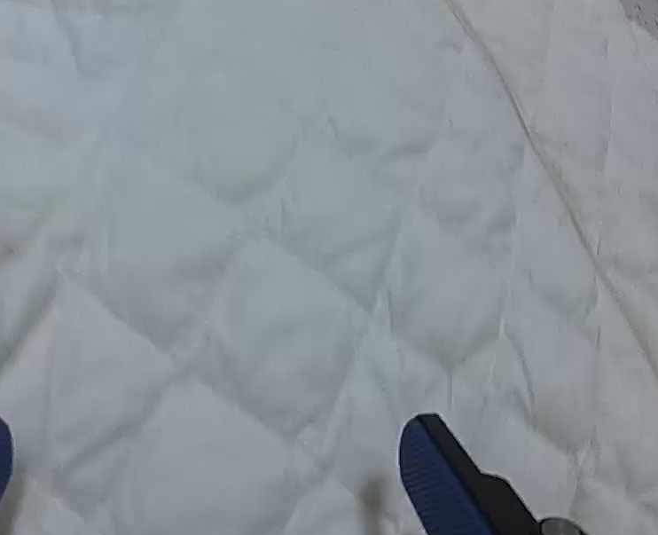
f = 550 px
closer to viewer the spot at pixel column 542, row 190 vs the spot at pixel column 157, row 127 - the spot at pixel column 157, row 127
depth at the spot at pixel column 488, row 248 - 17 cm
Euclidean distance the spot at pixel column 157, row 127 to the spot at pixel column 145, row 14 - 6 cm
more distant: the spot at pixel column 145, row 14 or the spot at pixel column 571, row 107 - the spot at pixel column 571, row 107
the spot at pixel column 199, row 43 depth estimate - 18 cm
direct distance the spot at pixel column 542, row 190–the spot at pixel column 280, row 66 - 11 cm
